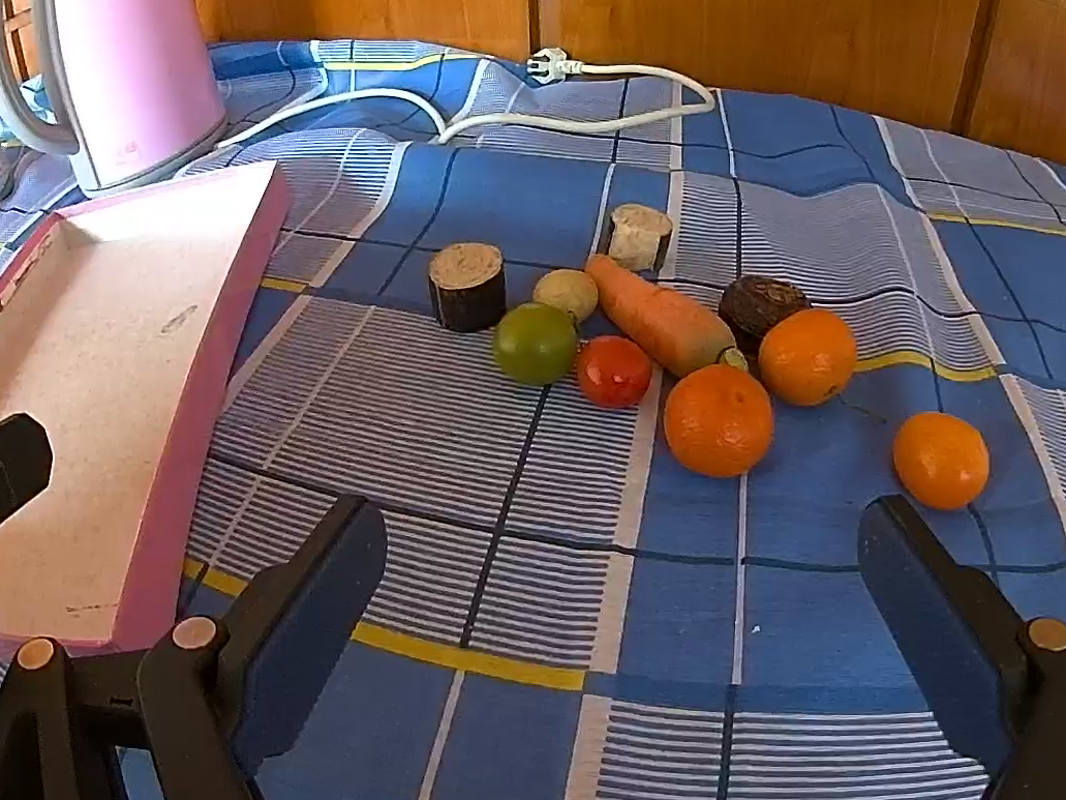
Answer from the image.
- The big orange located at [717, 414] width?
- roughly 3.8 cm
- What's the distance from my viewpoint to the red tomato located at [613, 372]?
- 24.2 cm or so.
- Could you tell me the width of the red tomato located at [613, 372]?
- I'd say 2.9 cm.
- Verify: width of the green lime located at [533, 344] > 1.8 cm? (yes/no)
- yes
